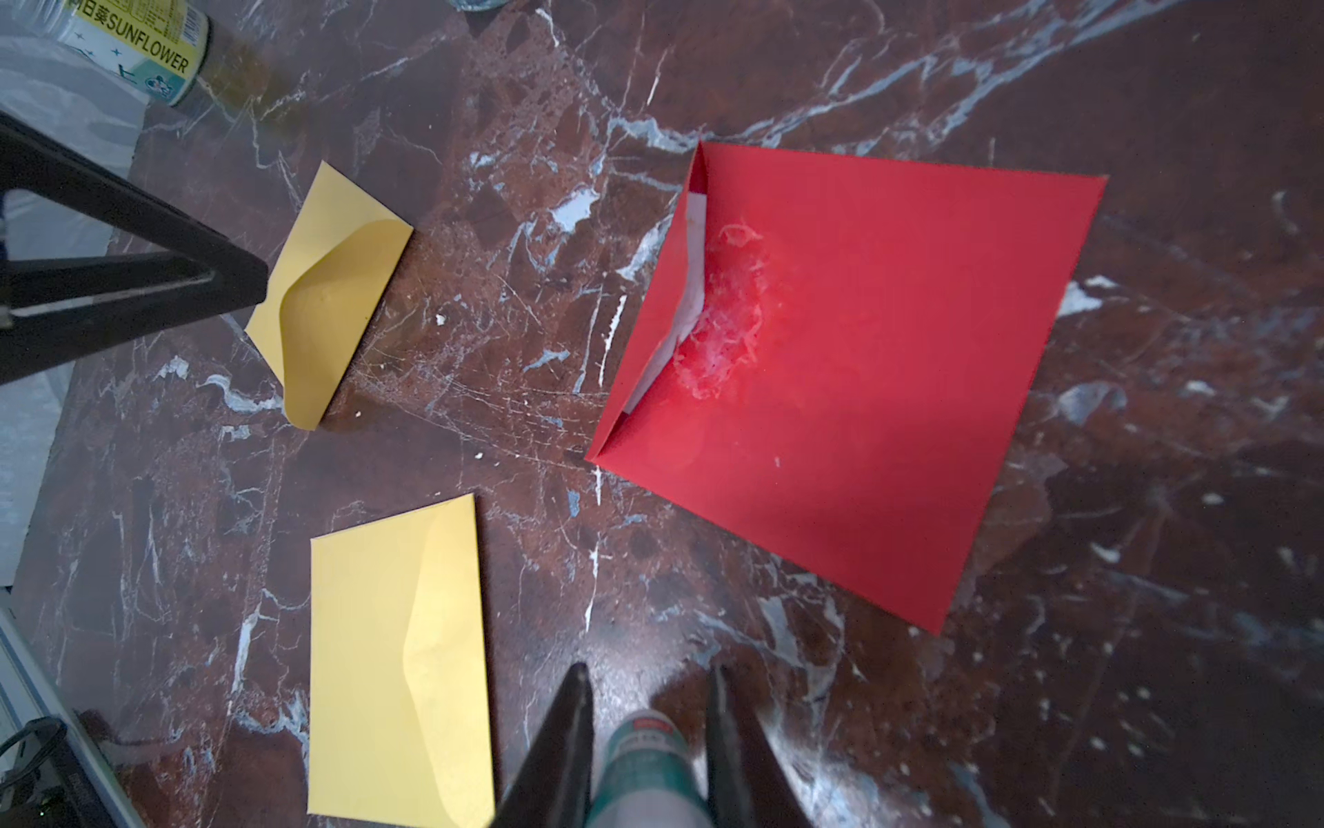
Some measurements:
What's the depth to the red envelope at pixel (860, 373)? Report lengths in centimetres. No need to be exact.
around 13 cm
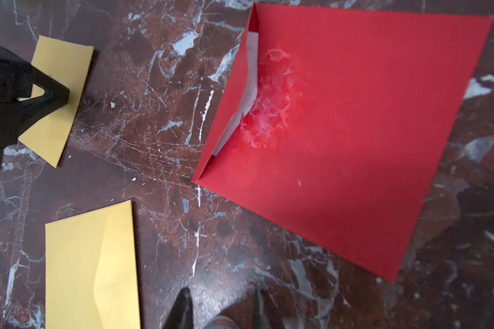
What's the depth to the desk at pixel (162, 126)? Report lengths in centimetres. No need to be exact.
around 18 cm
